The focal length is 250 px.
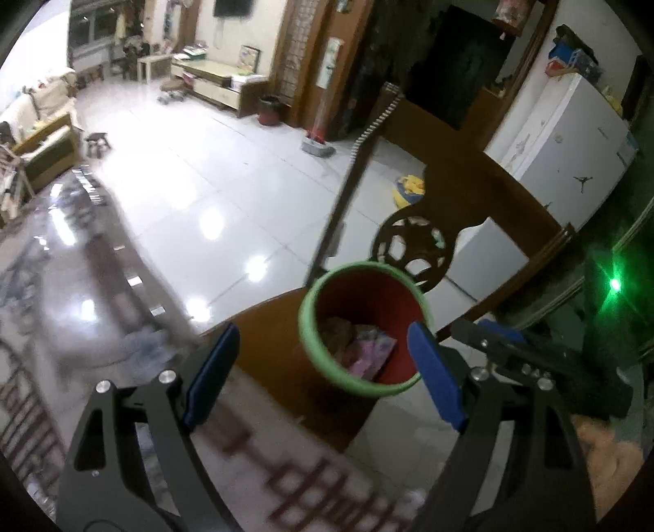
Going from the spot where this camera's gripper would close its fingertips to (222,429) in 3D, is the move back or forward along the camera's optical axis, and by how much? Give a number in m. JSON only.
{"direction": "forward", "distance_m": 0.058}

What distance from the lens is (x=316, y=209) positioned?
1.548 m

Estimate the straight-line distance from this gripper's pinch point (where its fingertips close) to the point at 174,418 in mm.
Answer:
91

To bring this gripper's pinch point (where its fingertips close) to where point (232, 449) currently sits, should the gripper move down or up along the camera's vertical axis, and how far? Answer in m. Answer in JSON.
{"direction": "down", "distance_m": 0.151}

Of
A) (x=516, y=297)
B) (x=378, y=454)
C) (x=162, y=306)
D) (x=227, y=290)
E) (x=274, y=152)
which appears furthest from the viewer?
(x=274, y=152)

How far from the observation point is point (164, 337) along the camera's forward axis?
225mm

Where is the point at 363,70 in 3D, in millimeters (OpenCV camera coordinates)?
(327, -1619, 1728)

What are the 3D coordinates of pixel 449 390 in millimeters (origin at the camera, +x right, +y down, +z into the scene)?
(39, 41, 64)

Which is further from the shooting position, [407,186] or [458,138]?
[407,186]

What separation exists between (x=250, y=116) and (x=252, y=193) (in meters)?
1.262

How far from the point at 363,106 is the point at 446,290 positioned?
1.937 m

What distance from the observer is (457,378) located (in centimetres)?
6.5

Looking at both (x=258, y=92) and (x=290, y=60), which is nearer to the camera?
(x=290, y=60)

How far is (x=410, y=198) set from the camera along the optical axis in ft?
5.422

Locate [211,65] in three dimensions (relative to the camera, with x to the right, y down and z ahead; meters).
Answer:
(-1.376, -2.308, 2.149)

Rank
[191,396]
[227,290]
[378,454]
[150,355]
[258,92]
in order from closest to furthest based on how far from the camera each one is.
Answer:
[191,396], [150,355], [378,454], [227,290], [258,92]

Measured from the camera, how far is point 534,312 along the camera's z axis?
1060 mm

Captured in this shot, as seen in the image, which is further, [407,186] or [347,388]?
[407,186]

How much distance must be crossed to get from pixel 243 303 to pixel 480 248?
50.61 inches

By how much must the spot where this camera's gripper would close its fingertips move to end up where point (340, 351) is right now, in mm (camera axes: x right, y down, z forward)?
(33, 170, 390)

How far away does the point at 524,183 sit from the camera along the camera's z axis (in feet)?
2.870

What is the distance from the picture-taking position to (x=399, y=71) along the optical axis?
2.237m

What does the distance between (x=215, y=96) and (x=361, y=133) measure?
65.12 inches

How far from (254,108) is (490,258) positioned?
244.0 cm

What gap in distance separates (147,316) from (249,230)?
111.9 centimetres

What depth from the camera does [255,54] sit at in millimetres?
1931

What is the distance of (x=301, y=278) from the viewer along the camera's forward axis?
3.984ft
